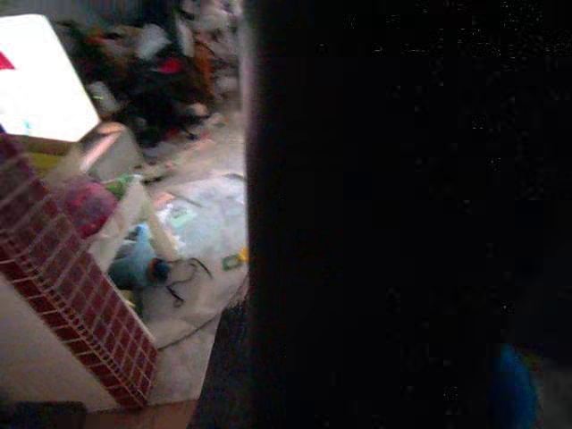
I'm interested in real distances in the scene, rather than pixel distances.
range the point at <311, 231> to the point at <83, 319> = 87.1 centimeters
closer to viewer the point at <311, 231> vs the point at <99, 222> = the point at <311, 231>
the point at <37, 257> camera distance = 68.7 centimeters
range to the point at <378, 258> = 5.8 centimeters
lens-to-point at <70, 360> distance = 82.9 centimeters
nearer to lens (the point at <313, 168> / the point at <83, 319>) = the point at <313, 168>
